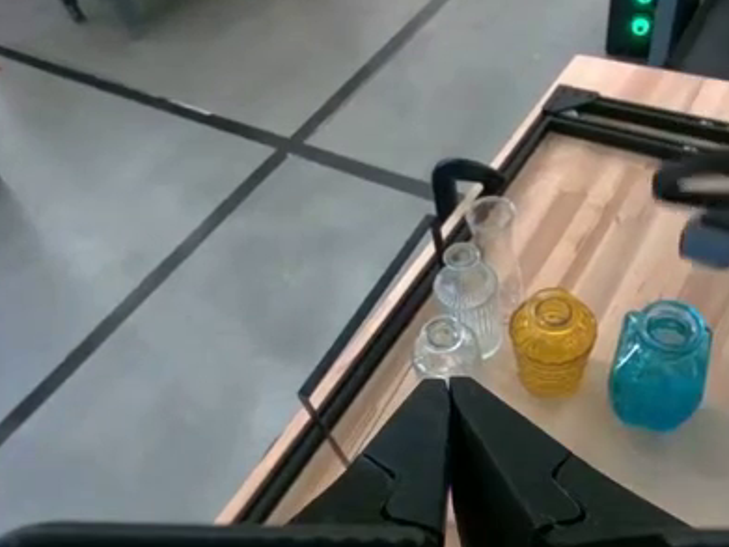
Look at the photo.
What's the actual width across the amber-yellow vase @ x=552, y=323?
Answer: It's about 65mm across.
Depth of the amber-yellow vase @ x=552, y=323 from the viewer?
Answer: Approximately 488mm.
